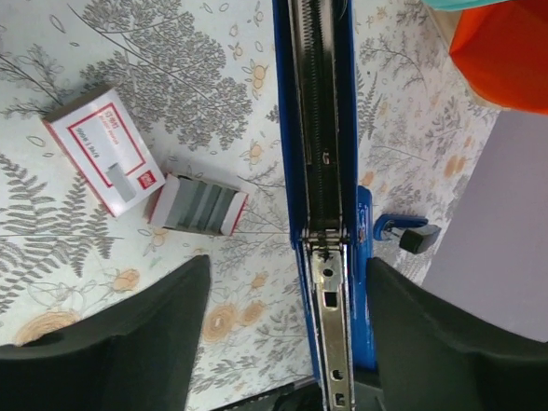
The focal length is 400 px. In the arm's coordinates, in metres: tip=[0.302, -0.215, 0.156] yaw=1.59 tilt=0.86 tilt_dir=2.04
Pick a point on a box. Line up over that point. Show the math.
Box: at (92, 129)
Going straight down, the gripper lands at: (287, 262)
Error right in the image ≈ -0.012 m
Error up in the image ≈ 0.022 m
Image right, in the arm's axes = (cos(yaw), sin(yaw)) = (cos(1.59), sin(1.59)) = (-0.019, 1.000)
Image up, in the arm's axes = (-sin(yaw), cos(yaw)) = (-1.000, -0.019)
Move = error right × image right + error up × image up = -0.012 × (-0.019, 1.000) + 0.022 × (-1.000, -0.019) = (-0.022, -0.012) m
Target = tip + move = (0.302, -0.215) + (-0.022, -0.012) = (0.280, -0.227) m
Length of the move = √((-0.022)² + (-0.012)²) = 0.025 m
Lined up already (within 0.02 m)? 0.025 ≥ 0.02, so no
